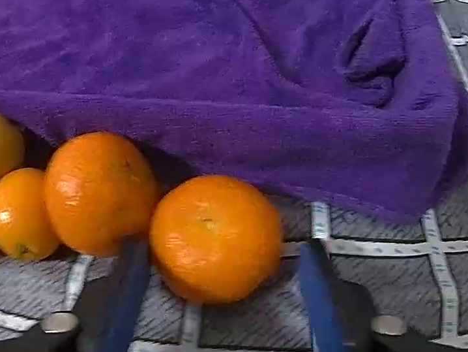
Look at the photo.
On screen, must the orange at (x=218, y=237) move down or up to reach the purple towel at (x=191, y=41)?
up
Check this for me: is the orange at (x=218, y=237) narrower than 2 cm? Answer yes or no.
no
Against the orange at (x=218, y=237), is the purple towel at (x=191, y=41) farther from or nearer to the camera? Reply farther or closer.
farther
